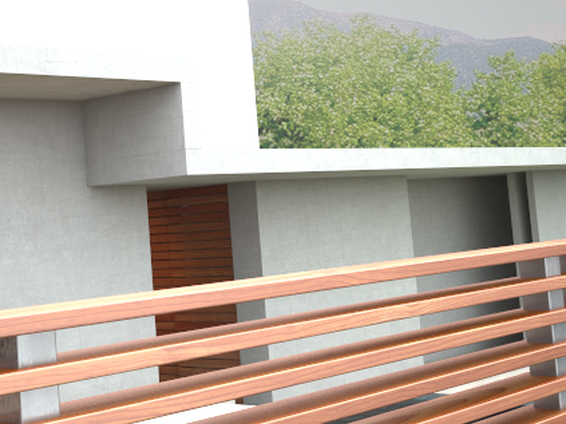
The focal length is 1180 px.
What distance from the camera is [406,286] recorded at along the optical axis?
1698cm

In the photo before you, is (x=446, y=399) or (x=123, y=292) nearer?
(x=446, y=399)

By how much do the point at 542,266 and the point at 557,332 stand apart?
0.58 feet

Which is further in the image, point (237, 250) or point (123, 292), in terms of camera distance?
point (237, 250)

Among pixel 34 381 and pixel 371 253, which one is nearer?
pixel 34 381

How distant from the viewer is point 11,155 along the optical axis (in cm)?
1177

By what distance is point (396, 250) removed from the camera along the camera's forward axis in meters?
16.9

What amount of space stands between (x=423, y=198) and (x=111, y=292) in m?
8.62

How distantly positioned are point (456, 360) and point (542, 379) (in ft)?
1.05

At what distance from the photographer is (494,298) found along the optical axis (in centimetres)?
294

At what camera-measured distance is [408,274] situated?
2.67 metres

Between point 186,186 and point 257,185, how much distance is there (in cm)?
99

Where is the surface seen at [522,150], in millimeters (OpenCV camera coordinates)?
(3321, -872, 16746)

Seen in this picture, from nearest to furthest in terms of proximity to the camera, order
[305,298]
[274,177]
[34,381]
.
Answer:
[34,381] → [274,177] → [305,298]

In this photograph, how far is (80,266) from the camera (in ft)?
40.7

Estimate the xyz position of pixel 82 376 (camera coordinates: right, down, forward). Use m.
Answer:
(-0.33, 0.26, 1.93)

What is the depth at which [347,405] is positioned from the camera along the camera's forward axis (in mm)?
2462

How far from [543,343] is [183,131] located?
28.1 ft

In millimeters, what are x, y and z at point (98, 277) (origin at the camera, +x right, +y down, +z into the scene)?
(-1962, 694, 12579)

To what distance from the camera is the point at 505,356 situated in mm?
3010

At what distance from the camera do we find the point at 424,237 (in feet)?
66.0

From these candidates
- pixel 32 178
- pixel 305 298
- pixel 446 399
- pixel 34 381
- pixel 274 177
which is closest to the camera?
pixel 34 381

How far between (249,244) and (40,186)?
3466 millimetres
